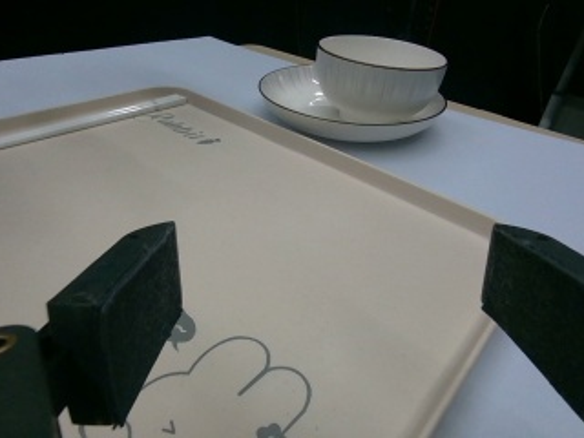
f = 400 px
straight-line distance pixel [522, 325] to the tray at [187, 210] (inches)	8.2
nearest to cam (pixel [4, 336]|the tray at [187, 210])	pixel [4, 336]
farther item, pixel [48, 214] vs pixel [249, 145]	pixel [249, 145]
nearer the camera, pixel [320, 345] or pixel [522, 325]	pixel [522, 325]
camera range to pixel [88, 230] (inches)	9.2
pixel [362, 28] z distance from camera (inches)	69.6
